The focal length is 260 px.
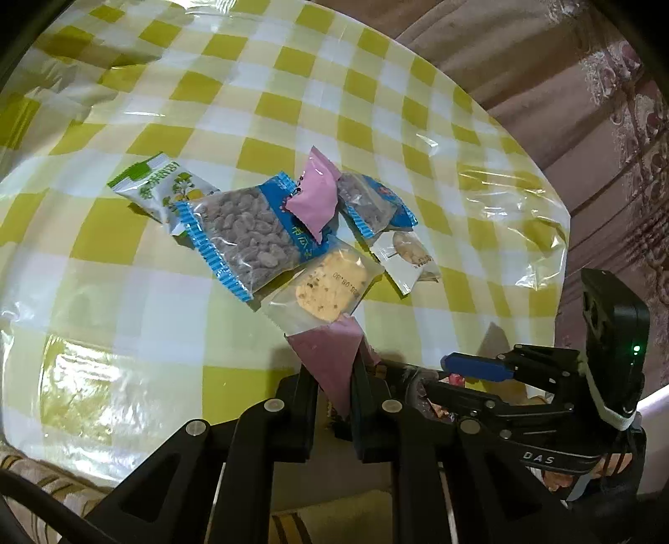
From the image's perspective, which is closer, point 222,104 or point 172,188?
point 172,188

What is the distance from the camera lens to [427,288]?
24.1 centimetres

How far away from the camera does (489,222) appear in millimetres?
352

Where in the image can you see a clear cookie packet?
(326, 289)

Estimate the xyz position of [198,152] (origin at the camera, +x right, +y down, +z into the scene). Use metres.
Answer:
(-0.117, -0.121, 0.185)

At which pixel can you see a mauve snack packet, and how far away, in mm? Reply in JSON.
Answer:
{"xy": [330, 356], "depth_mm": 102}

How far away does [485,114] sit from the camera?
385 mm

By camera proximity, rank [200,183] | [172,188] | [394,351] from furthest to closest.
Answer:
[394,351] > [200,183] > [172,188]

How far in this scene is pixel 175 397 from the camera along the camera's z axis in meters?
0.112

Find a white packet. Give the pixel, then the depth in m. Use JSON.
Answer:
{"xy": [408, 255], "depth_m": 0.232}

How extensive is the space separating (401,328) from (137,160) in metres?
0.266

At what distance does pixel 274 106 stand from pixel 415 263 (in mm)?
251

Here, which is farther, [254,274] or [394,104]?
[394,104]

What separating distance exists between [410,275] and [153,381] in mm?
211

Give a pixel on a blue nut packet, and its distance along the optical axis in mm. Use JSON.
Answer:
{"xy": [247, 234], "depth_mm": 155}

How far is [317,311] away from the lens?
0.162 metres

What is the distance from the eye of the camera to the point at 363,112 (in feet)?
1.035

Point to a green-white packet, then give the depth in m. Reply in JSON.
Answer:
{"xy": [163, 188], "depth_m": 0.132}

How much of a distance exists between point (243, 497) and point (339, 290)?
139mm

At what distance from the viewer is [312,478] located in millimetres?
124

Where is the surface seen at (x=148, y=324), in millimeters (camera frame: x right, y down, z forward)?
(-104, 20, 119)

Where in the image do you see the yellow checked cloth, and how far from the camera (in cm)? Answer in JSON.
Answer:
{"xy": [126, 293], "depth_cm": 11.8}

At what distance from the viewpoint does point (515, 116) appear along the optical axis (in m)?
0.379
